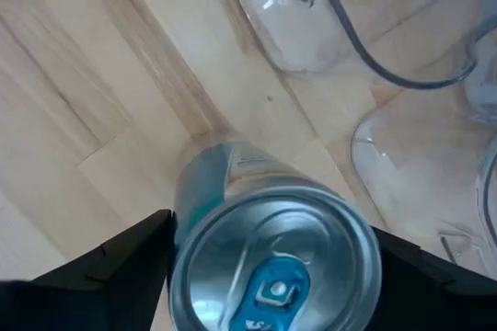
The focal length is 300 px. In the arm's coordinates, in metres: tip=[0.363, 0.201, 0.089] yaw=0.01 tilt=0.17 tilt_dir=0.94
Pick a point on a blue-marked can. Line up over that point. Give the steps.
Blue-marked can: at (278, 271)
Where the gripper would land: (250, 218)
Offset right in the image ~ -0.002 m
Offset up in the image ~ 0.003 m
Image right, in the arm's axes = (cos(yaw), sin(yaw)) = (cos(0.01), sin(0.01)) = (1.000, 0.010)
Image up, in the arm's axes = (-sin(yaw), cos(yaw)) = (-0.010, 1.000)
Move = offset right * image right + offset up * image up = -0.002 * (1.000, 0.010) + 0.003 * (-0.010, 1.000) = (-0.002, 0.003) m
Target = tip + move = (0.363, 0.201) + (-0.002, 0.003) = (0.361, 0.204) m
Length of the move = sqrt((-0.002)**2 + 0.003**2) = 0.004 m
Lined up already (within 0.02 m)? 0.004 < 0.02, so yes
